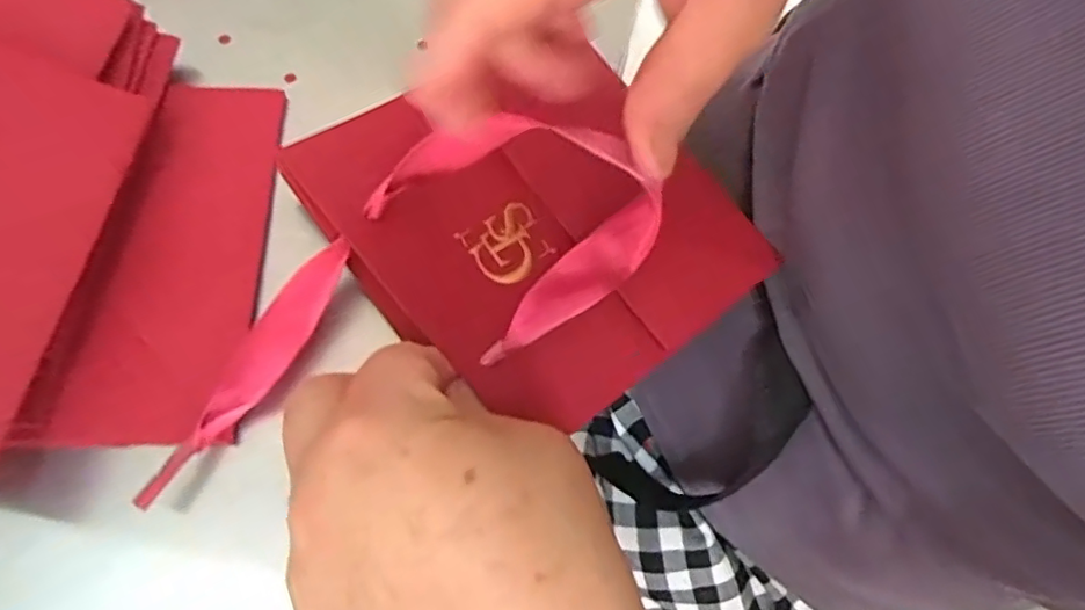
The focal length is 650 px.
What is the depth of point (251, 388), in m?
0.21
